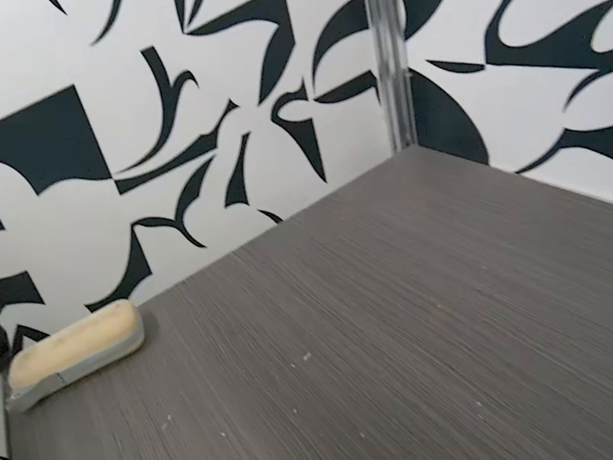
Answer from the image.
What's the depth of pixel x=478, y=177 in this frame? Somewhere near 79.2 centimetres.
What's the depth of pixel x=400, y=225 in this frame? Somewhere near 73.9 centimetres.
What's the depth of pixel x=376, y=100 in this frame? Somewhere near 92.4 centimetres.
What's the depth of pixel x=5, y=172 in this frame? Somewhere near 61.9 centimetres.
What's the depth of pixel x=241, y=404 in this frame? Somewhere near 53.3 centimetres.
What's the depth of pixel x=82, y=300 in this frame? Somewhere near 73.7 centimetres.
